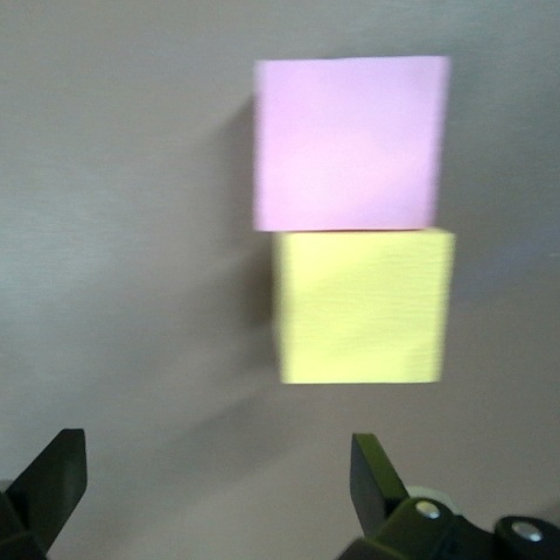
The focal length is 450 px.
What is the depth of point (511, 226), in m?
0.224
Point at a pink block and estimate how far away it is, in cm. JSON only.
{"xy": [348, 142], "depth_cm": 15.9}
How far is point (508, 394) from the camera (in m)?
0.248
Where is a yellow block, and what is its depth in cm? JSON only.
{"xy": [362, 305], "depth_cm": 17.0}
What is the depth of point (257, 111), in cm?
21.3
